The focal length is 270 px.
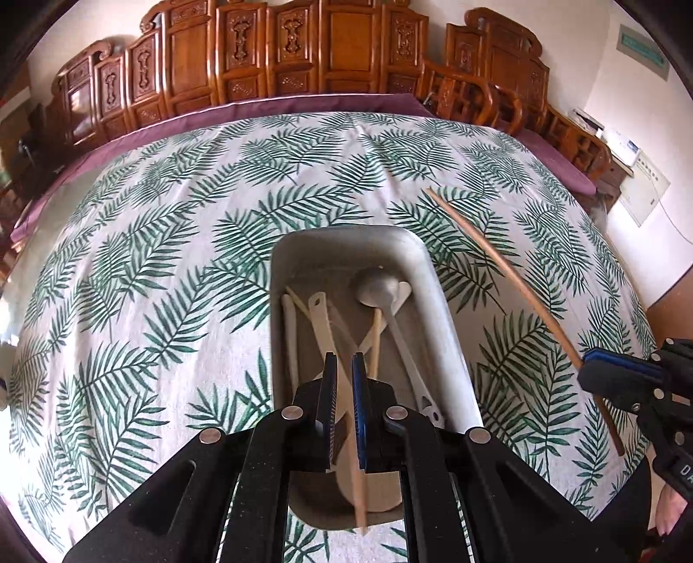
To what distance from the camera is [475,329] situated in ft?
0.761

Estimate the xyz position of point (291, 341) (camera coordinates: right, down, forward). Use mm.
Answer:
(-42, 36, 202)

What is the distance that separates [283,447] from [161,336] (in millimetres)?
208

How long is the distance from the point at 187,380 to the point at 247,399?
0.188 feet

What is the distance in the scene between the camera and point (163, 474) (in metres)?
0.047

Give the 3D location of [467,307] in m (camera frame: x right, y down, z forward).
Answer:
(0.119, 0.012, 0.245)

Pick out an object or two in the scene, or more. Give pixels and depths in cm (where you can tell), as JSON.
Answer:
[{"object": "tray", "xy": [438, 303], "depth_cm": 18.9}, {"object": "thin stick", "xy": [361, 490]}]

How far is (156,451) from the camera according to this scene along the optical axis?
14.9cm

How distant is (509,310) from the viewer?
0.809ft

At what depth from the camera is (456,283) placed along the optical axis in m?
0.259

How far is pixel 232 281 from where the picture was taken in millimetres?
242

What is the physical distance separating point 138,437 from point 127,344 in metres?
0.093

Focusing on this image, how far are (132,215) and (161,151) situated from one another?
0.222 m

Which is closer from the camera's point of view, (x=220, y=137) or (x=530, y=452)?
(x=530, y=452)

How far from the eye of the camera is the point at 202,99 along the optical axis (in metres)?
0.810

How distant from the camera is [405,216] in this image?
1.005ft

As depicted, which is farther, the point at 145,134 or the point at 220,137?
the point at 145,134

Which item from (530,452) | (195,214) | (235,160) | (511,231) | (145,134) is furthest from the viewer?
(145,134)
